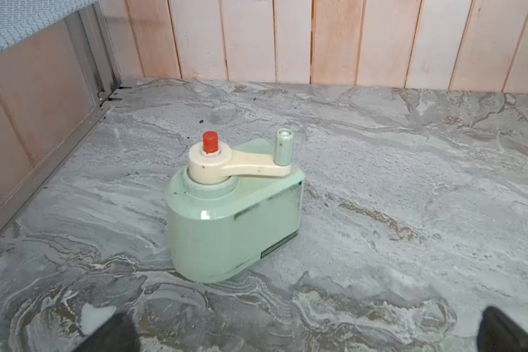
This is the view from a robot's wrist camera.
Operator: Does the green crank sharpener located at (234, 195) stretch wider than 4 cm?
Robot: Yes.
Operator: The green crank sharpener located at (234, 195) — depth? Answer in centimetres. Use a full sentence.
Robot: The camera is separated from the green crank sharpener located at (234, 195) by 20.4 cm.
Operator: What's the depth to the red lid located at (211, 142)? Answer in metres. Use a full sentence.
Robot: In this image, the depth of the red lid located at (211, 142) is roughly 0.196 m.
